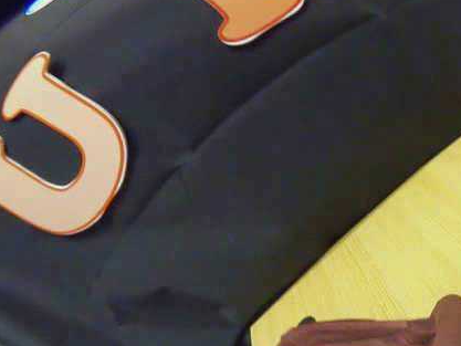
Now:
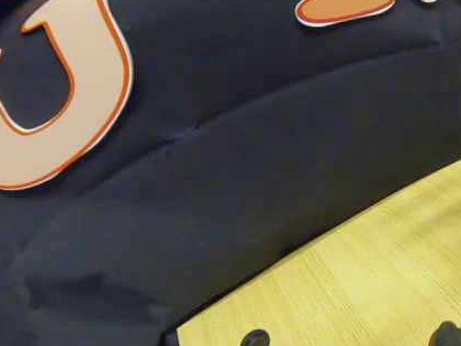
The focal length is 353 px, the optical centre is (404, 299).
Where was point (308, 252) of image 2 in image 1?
[350, 238]
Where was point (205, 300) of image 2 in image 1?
[267, 297]
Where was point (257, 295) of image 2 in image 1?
[308, 286]
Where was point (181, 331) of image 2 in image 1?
[253, 328]
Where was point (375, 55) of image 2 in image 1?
[320, 45]
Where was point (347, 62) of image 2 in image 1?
[297, 59]
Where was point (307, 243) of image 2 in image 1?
[350, 230]
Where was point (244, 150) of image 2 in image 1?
[244, 159]
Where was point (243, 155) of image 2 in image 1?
[245, 163]
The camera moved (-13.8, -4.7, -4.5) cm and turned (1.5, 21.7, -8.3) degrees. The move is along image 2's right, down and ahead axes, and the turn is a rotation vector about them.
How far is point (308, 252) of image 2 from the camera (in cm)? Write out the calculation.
Match in image 1: (350, 238)
Lens distortion: too large to triangulate
Depth ≈ 60.4 cm
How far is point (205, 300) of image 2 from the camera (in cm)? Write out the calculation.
Match in image 1: (267, 297)
Lens distortion: too large to triangulate
Depth ≈ 56.0 cm
